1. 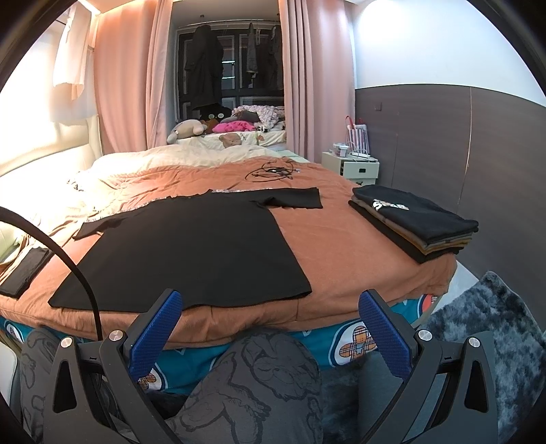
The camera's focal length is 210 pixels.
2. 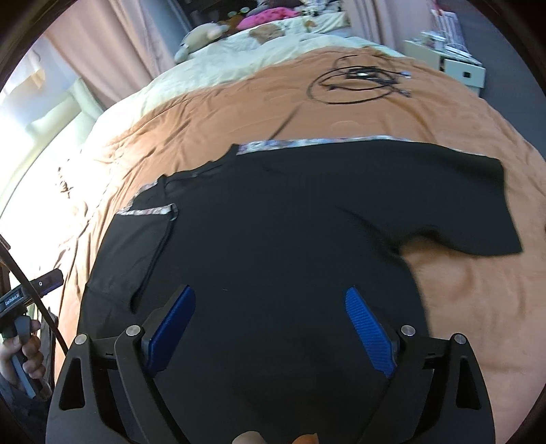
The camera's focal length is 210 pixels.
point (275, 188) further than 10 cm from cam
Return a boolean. True
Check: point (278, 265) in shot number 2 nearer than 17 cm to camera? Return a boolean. False
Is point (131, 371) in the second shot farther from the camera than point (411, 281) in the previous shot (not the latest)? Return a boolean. False
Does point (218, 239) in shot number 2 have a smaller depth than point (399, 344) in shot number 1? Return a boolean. False
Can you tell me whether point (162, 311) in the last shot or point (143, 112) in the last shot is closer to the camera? Point (162, 311) in the last shot
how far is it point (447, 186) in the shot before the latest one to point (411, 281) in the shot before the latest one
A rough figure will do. 128 cm
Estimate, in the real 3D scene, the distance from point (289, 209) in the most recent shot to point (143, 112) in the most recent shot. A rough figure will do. 82 cm
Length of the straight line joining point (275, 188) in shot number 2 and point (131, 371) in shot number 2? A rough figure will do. 24 cm
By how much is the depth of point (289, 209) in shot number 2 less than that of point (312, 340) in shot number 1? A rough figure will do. 11 cm
